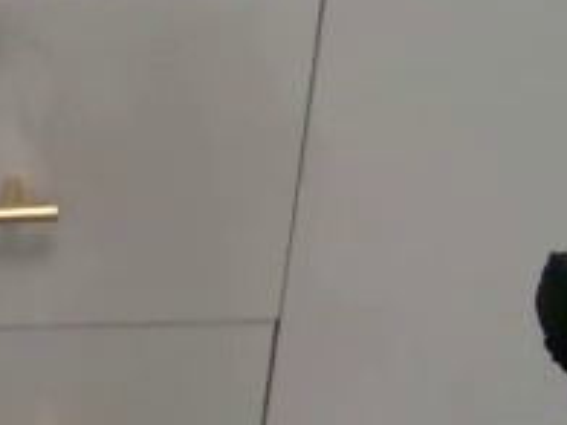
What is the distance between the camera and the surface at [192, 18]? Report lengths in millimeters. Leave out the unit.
442
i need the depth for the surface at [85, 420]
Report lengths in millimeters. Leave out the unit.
621
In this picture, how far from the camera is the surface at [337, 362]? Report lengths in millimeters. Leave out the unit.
622
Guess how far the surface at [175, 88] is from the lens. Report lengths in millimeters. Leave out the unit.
464
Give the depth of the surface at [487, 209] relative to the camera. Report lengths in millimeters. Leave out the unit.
557
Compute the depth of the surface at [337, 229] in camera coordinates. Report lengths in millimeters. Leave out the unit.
545
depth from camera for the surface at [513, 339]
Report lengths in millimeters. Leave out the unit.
637
